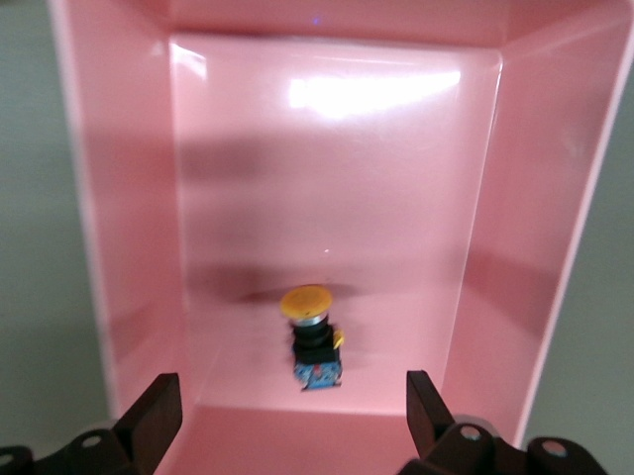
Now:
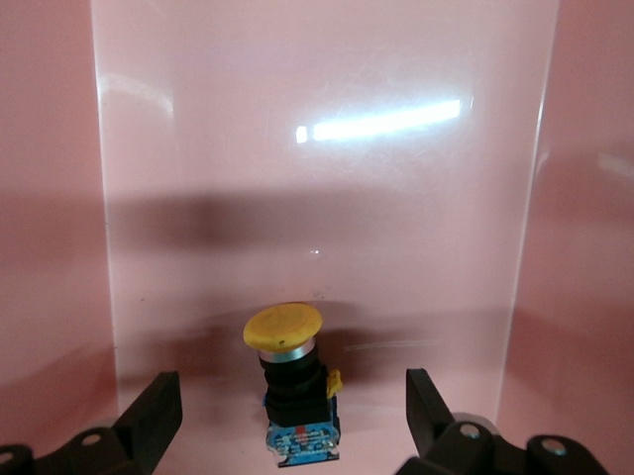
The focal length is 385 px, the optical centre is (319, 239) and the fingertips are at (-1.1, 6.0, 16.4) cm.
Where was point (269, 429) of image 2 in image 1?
[296, 366]
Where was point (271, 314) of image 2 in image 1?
[298, 293]
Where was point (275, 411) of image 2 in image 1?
[300, 355]
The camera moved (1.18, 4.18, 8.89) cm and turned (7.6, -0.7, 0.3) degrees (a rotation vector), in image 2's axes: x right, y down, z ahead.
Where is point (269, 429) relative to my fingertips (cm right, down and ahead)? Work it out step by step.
Match in image 1: (296, 366)
Lens distortion: small
With the camera's turn undone = (296, 366) rotated by (-7.6, 0.7, -0.3) degrees = (300, 426)
Parallax in x = 300 - 269 = 31 px
Pixels from centre = 300 - 319 = -19 px
Depth = (focal length * move right - pixels from centre * move ahead) / parallax = (385 * 1.18 - (-19) * 8.89) / 31 = (454.3 - (-168.91)) / 31 = 623.21 / 31 = 20.1 cm
Right of the camera = (x - centre x) * depth / focal length = (269 - 319) * 20.1 / 385 = -2.6 cm
Down from the camera = (y - centre y) * depth / focal length = (429 - 239) * 20.1 / 385 = 9.9 cm
Offset = (right, down, depth) - fingertips = (-2.6, 9.9, 20.1) - (-1.1, 6.0, 16.4) = (-1.5, 3.9, 3.7) cm
Between the fingers? no
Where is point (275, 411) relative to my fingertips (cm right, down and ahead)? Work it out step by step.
Match in image 1: (300, 355)
Lens distortion: small
With the camera's turn undone = (300, 355) rotated by (-7.6, 0.7, -0.3) degrees = (305, 413)
Parallax in x = 305 - 275 = 30 px
Pixels from centre = 305 - 319 = -14 px
Depth = (focal length * move right - pixels from centre * move ahead) / parallax = (385 * 1.18 - (-14) * 8.89) / 30 = (454.3 - (-124.46)) / 30 = 578.76 / 30 = 19.3 cm
Right of the camera = (x - centre x) * depth / focal length = (275 - 319) * 19.3 / 385 = -2.2 cm
Down from the camera = (y - centre y) * depth / focal length = (411 - 239) * 19.3 / 385 = 8.6 cm
Offset = (right, down, depth) - fingertips = (-2.2, 8.6, 19.3) - (-1.1, 6.0, 16.4) = (-1.1, 2.6, 2.9) cm
Between the fingers? no
